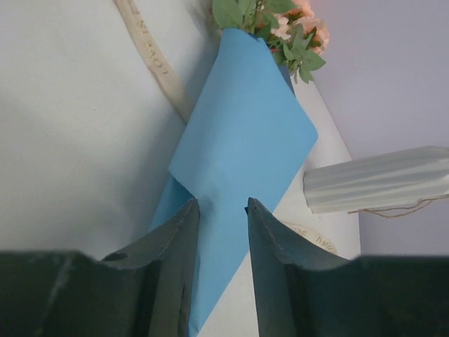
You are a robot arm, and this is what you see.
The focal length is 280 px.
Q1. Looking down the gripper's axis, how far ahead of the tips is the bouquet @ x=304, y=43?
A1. 34.5 cm

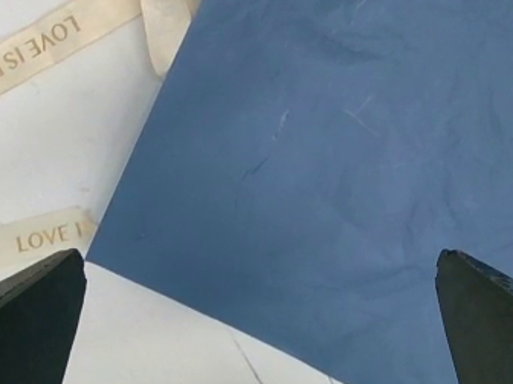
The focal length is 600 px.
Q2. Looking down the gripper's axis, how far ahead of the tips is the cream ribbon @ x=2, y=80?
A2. 19.3 cm

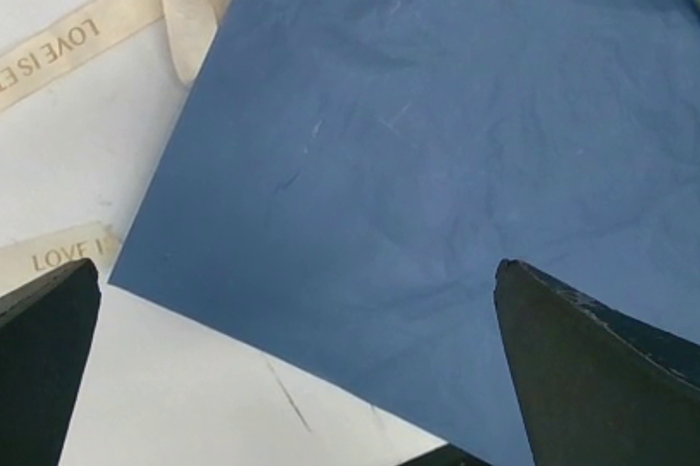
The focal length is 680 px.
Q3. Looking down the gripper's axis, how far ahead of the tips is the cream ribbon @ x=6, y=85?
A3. 20.2 cm

